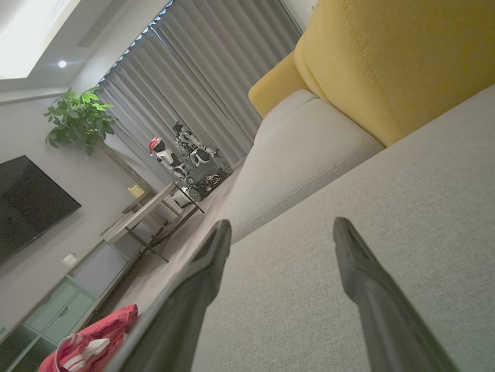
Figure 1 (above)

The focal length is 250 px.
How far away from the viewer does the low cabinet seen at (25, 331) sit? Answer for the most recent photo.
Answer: ~5.8 ft
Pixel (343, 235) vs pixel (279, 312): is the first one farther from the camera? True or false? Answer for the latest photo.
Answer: False
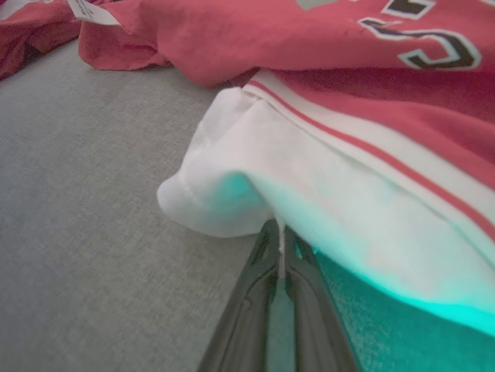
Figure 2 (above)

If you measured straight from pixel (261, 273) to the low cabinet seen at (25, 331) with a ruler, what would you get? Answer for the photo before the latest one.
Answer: ~7.4 ft
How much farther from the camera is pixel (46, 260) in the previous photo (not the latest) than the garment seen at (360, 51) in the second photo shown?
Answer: 7.6 ft
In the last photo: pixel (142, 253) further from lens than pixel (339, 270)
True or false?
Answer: True
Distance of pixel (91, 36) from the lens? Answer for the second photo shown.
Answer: ~0.8 ft
